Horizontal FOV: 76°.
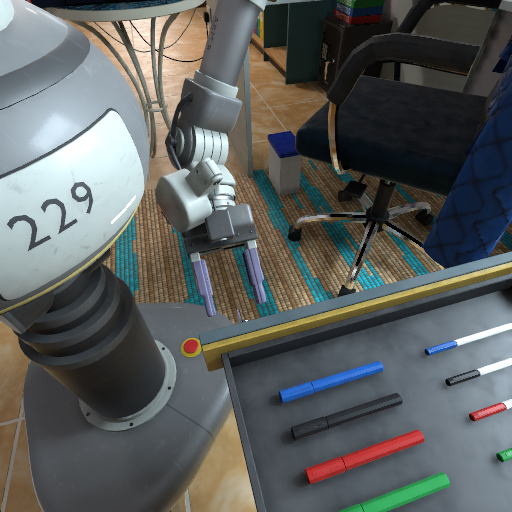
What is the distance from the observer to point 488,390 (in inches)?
15.03

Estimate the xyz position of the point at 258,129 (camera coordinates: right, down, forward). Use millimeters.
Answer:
(15, -771, 1981)

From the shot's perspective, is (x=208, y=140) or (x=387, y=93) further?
(x=387, y=93)

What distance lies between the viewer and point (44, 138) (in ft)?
0.677

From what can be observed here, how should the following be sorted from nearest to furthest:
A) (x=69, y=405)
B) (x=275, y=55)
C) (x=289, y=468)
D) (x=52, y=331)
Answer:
1. (x=289, y=468)
2. (x=52, y=331)
3. (x=69, y=405)
4. (x=275, y=55)

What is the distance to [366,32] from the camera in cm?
200.2

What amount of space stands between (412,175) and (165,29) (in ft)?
3.112

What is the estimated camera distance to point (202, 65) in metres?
0.399

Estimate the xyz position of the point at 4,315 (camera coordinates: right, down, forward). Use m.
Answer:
(-0.267, 0.063, 0.345)

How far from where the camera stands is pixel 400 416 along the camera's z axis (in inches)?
14.36

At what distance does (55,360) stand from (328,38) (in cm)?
244.8

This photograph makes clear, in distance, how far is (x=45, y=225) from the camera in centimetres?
21.3

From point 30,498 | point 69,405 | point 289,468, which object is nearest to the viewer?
point 289,468

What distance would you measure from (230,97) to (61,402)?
66.4cm

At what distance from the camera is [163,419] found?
0.637 m

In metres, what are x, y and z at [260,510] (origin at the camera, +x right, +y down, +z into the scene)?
(0.004, 0.226, 0.288)

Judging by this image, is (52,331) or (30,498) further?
(30,498)

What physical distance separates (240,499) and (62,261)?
77.4 centimetres

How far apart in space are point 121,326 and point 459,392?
0.450 m

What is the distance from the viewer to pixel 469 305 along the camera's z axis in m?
0.461

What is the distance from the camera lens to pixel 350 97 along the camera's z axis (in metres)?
0.980

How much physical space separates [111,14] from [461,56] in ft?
3.042

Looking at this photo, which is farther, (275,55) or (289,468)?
(275,55)
